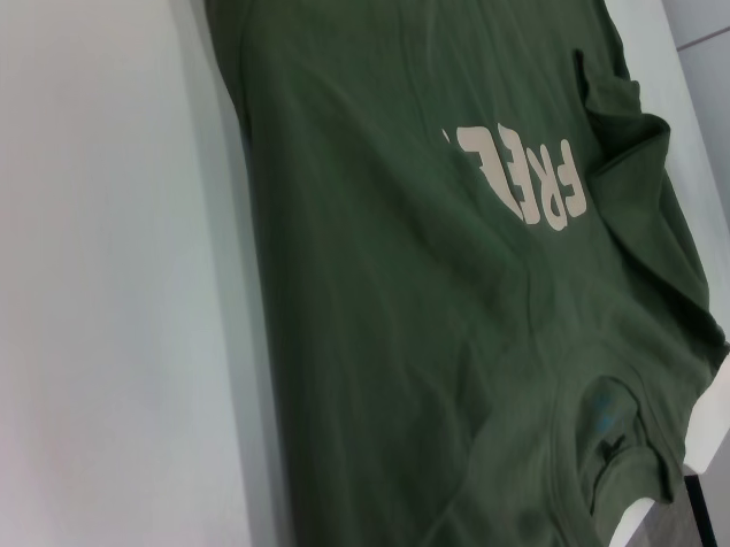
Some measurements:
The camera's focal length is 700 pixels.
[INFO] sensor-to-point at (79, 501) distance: 5.7 inches.
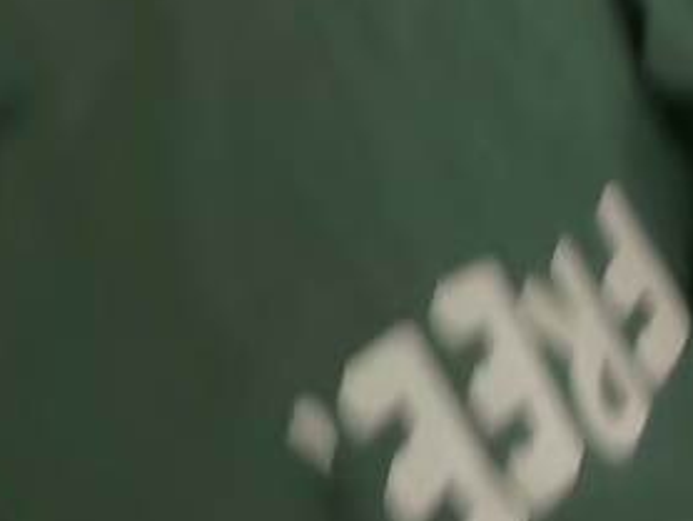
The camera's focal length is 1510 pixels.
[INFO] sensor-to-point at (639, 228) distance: 16.8 inches.
